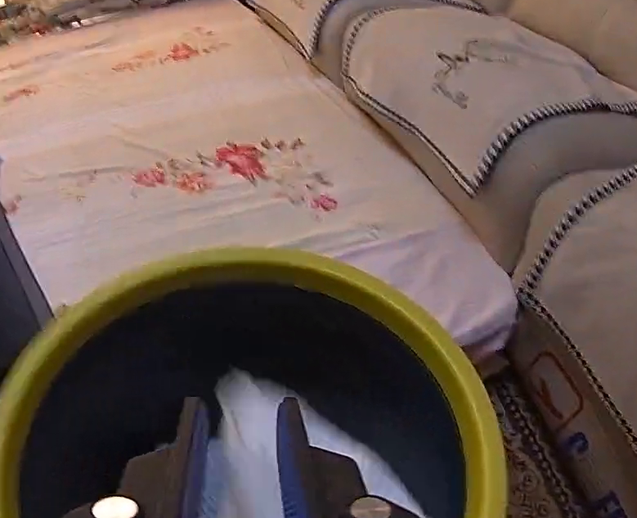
Quick one: point (132, 70) or point (56, 479), which is farther out from the camera? Answer in a sentence.
The more distant is point (132, 70).
Distance of point (394, 390) from the lens, in centimetres? Tell me briefly.
About 25.8 cm.
closer one? point (33, 160) / point (600, 274)
Answer in a sentence.
It looks like point (600, 274) is nearer.
Has point (175, 141) got more than 60 cm of space between it and the camera? (Y/N)
Y.
What is the depth value of point (335, 182), in centimetres? Tell me briefly.
Approximately 110.2 cm.
